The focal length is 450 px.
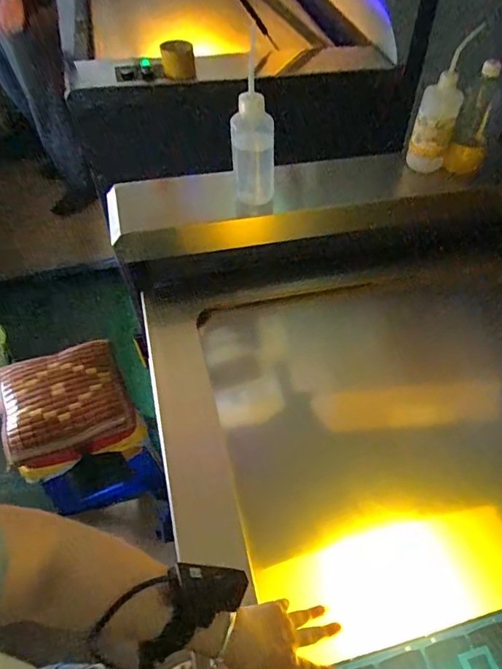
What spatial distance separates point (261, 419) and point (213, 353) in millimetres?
180

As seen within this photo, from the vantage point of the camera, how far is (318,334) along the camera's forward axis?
1.049 m

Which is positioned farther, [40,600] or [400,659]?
[400,659]

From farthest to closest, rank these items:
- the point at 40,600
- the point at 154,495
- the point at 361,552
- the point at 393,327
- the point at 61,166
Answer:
the point at 61,166 > the point at 154,495 > the point at 393,327 > the point at 361,552 > the point at 40,600

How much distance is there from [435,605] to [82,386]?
39.05 inches

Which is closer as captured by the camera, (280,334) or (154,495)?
(280,334)

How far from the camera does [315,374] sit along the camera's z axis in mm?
1096

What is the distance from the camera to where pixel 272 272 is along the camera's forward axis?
96.8 cm

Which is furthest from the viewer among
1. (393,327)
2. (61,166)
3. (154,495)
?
(61,166)

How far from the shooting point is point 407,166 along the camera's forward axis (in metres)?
0.975

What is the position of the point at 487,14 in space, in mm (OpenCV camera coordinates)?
(422, -557, 850)

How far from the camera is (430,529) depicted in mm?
780

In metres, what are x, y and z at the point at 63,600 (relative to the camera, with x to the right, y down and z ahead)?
(-0.154, 0.221, 0.361)

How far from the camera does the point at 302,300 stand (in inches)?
39.10

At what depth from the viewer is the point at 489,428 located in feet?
2.950

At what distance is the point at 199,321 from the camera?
96.0cm

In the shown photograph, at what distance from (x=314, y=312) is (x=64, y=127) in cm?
158.2

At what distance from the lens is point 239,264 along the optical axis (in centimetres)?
94.2

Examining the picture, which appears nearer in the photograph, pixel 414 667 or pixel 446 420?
pixel 414 667

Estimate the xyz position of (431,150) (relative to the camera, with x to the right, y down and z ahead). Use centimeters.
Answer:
(37.3, -36.8, 95.7)

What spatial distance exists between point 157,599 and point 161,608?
0.035ft

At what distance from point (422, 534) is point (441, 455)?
0.215m

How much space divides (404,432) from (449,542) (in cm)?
25.2
